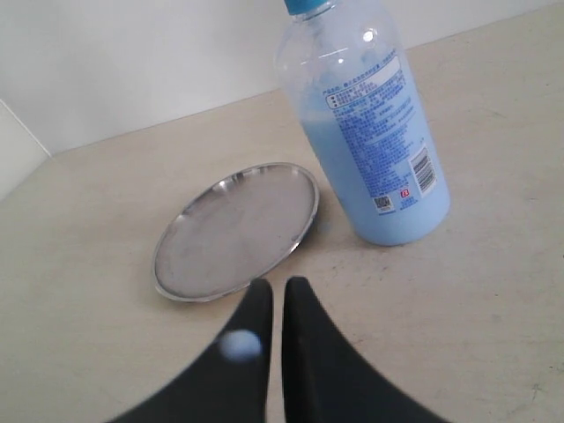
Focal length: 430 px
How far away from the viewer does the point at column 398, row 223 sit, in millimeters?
about 294 mm
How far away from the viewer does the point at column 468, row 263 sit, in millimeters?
about 277 mm
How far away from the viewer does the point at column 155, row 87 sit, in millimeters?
about 718 mm
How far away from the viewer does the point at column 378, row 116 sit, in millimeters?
about 251 mm
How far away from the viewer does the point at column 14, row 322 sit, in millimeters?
about 463 mm
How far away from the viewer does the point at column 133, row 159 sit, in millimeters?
about 699 mm
